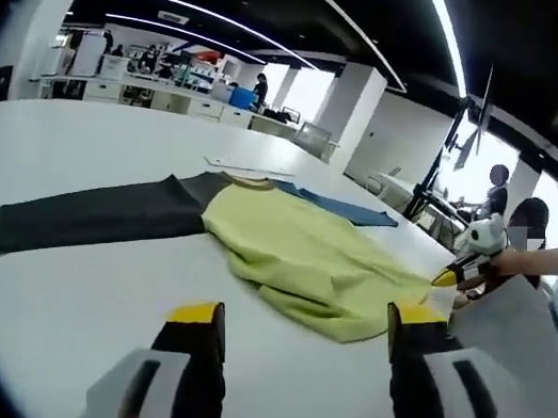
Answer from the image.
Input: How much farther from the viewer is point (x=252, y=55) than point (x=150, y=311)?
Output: Approximately 5.34 meters.
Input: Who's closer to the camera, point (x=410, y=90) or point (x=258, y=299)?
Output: Point (x=258, y=299).
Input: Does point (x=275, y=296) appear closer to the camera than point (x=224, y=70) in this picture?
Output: Yep.
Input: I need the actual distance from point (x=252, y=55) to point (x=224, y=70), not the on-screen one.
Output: Approximately 1.60 meters.
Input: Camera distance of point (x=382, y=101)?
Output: Approximately 4.52 meters.
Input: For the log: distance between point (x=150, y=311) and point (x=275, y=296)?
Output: Approximately 0.13 meters.
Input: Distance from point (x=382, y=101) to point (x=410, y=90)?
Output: Approximately 0.77 meters.
